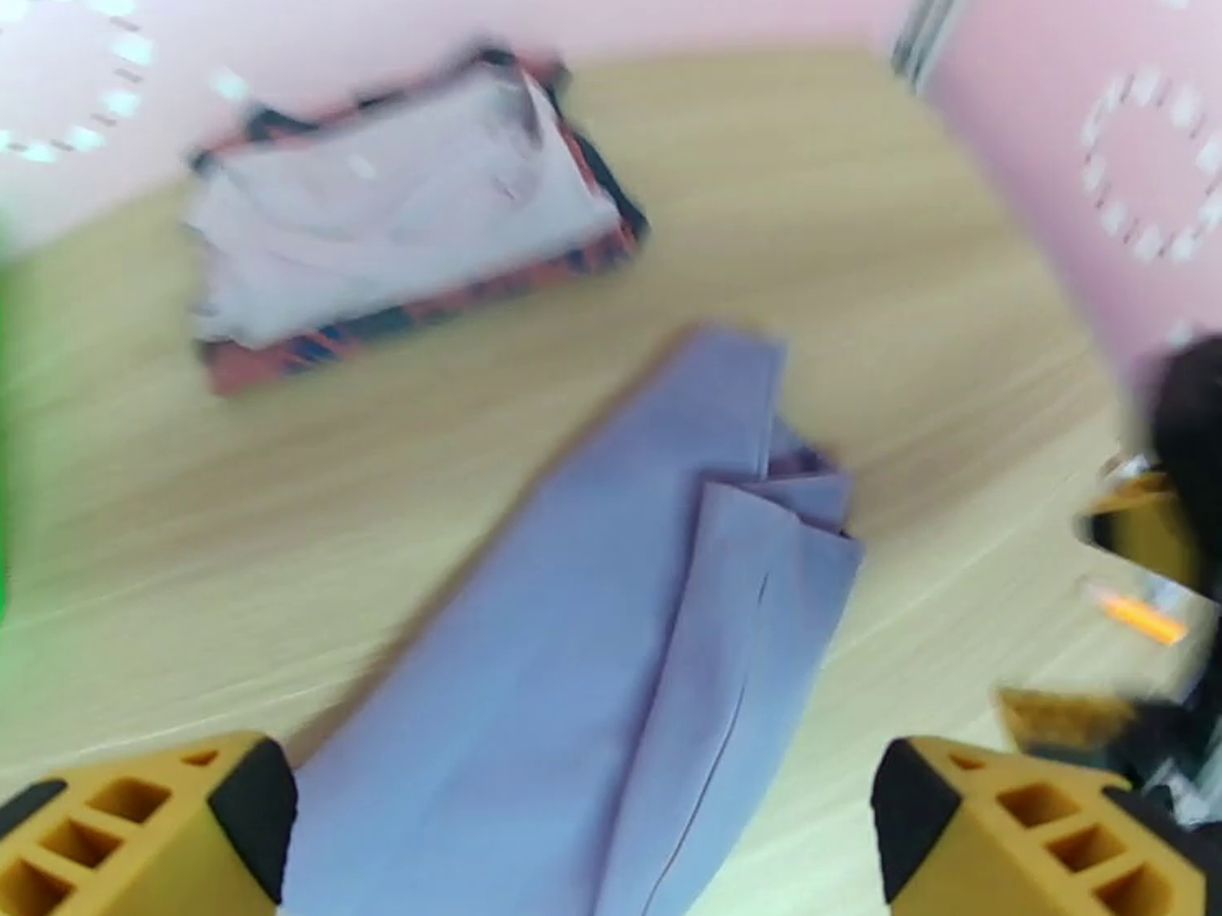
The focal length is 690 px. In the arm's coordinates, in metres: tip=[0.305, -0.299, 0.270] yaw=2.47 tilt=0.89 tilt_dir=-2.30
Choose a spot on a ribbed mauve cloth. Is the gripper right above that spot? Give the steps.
Ribbed mauve cloth: pixel (560, 763)
Where the gripper would land: (543, 742)
Gap right in the image ≈ 0.009 m
Gap up in the image ≈ -0.011 m
Image right, in the arm's axes = (cos(yaw), sin(yaw)) = (cos(2.47), sin(2.47)) = (-0.783, 0.622)
Image up, in the arm's axes = (-sin(yaw), cos(yaw)) = (-0.622, -0.783)
Move = gap right × image right + gap up × image up = 0.009 × (-0.783, 0.622) + (-0.011) × (-0.622, -0.783) = (0.000, 0.014) m
Target = tip + move = (0.305, -0.299) + (0.000, 0.014) = (0.305, -0.285) m
Distance to move = √(0.000² + 0.014²) = 0.014 m
Lined up (within 0.02 m)? 0.014 < 0.02, so yes
